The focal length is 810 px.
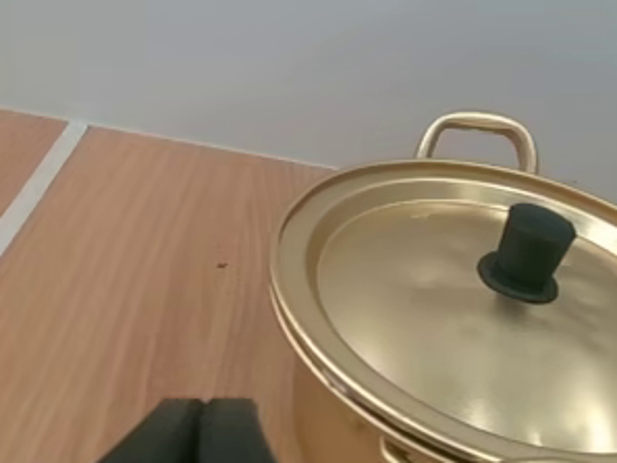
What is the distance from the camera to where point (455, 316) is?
0.254 m

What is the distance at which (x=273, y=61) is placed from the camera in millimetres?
451

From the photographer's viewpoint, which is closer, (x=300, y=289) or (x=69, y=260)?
(x=300, y=289)

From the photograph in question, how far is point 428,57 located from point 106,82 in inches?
7.28

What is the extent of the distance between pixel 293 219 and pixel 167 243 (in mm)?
120

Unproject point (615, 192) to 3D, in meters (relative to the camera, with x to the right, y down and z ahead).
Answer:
(0.182, -0.023, 0.482)

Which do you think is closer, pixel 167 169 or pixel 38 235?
pixel 38 235

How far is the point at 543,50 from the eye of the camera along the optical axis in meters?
0.435

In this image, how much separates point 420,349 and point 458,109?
0.246 meters

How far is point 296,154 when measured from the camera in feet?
1.593

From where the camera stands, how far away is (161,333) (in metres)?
0.337

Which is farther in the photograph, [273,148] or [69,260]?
[273,148]

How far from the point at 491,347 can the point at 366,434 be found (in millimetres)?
47

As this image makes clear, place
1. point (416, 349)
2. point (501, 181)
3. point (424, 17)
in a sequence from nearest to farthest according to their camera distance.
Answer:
point (416, 349), point (501, 181), point (424, 17)

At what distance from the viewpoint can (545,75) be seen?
0.443 meters

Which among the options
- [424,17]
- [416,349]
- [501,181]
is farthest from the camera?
[424,17]

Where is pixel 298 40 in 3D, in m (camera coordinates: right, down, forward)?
(-0.006, -0.105, 0.444)

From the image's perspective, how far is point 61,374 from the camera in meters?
0.306

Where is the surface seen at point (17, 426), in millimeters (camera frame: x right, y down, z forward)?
(-102, 69, 282)

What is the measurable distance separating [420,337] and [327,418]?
39 millimetres

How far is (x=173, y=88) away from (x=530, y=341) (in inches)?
11.30

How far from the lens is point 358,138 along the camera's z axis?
47.6 centimetres

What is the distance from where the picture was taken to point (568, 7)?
42.0cm
